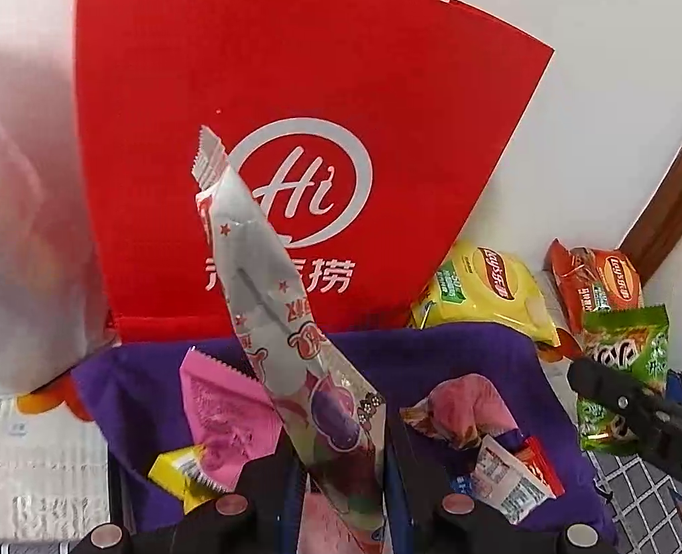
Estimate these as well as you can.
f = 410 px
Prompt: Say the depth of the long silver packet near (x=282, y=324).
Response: 9.0 cm, roughly.

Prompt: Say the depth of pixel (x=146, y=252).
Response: 22.0 cm, roughly.

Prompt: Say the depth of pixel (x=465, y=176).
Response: 23.1 cm, roughly.

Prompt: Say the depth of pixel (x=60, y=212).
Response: 23.1 cm, roughly.

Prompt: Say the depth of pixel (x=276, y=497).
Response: 7.8 cm, roughly.

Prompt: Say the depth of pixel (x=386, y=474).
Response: 9.9 cm, roughly.

